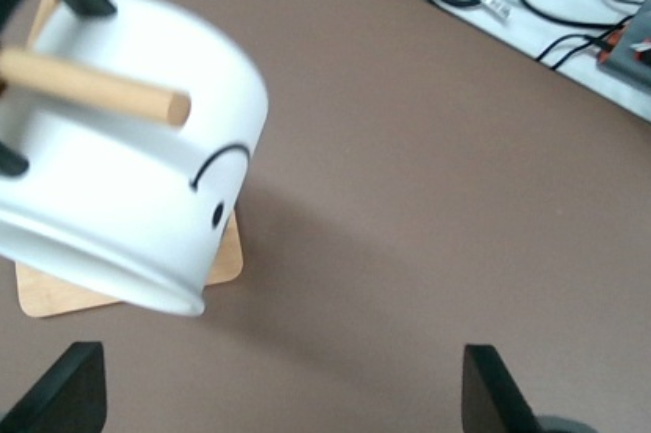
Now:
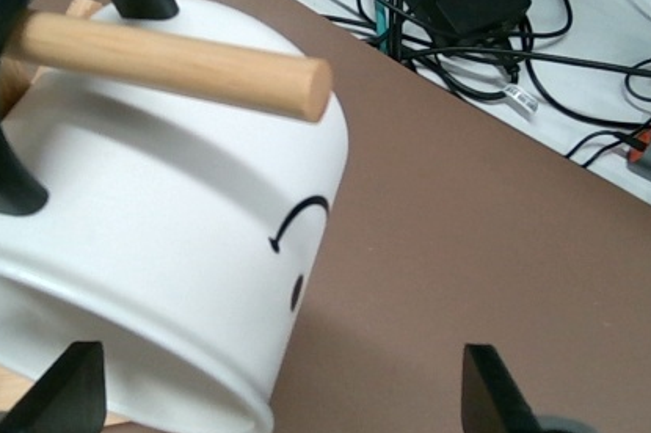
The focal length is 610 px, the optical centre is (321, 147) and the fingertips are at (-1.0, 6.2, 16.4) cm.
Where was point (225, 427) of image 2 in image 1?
[178, 306]
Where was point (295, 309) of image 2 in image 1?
[218, 227]
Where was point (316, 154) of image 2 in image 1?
[232, 112]
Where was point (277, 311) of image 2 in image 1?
[197, 232]
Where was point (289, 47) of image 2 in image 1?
[203, 37]
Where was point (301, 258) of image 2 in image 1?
[221, 191]
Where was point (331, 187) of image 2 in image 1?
[252, 133]
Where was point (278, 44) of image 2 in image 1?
[199, 31]
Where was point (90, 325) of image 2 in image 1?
[69, 251]
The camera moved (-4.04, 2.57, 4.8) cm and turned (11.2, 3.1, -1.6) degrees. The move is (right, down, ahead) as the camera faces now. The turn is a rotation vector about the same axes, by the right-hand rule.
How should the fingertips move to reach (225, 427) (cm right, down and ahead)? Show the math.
Same point in image 1: (178, 306)
Lens distortion: small
With the camera's turn undone = (178, 306) rotated by (-11.2, -3.1, 1.6) degrees = (124, 441)
Shift in x = 124 - 225 = -101 px
Pixels from centre = 124 - 321 = -197 px
Depth = (focal length * move right - pixels from centre * move ahead) / shift = (610 * (-4.04) - (-197) * 4.8) / (-101) = (-2464.4 - (-945.6)) / (-101) = -1518.8 / (-101) = 15.0 cm
Right of the camera = (x - centre x) * depth / focal length = (225 - 321) * 15.0 / 610 = -2.4 cm
Down from the camera = (y - centre y) * depth / focal length = (427 - 147) * 15.0 / 610 = 6.9 cm
Offset = (right, down, depth) - fingertips = (-2.4, 6.9, 15.0) - (-1.0, 6.2, 16.4) = (-1.4, 0.7, -1.4) cm
Between the fingers? yes
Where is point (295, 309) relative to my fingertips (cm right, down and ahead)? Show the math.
Same point in image 1: (218, 227)
Lens distortion: small
With the camera's turn undone = (218, 227) rotated by (-11.2, -3.1, 1.6) degrees = (174, 351)
Shift in x = 174 - 295 = -121 px
Pixels from centre = 174 - 321 = -147 px
Depth = (focal length * move right - pixels from centre * move ahead) / shift = (610 * (-4.04) - (-147) * 4.8) / (-121) = (-2464.4 - (-705.6)) / (-121) = -1758.8 / (-121) = 14.5 cm
Right of the camera = (x - centre x) * depth / focal length = (295 - 321) * 14.5 / 610 = -0.6 cm
Down from the camera = (y - centre y) * depth / focal length = (309 - 147) * 14.5 / 610 = 3.9 cm
Offset = (right, down, depth) - fingertips = (-0.6, 3.9, 14.5) - (-1.0, 6.2, 16.4) = (0.4, -2.3, -1.9) cm
Between the fingers? no
